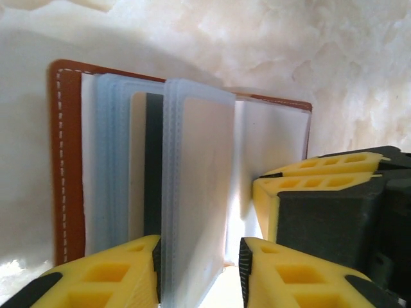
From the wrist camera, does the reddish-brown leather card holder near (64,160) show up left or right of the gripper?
The reddish-brown leather card holder near (64,160)? left.
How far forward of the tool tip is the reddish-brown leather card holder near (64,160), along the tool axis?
Around 0.019 m forward.
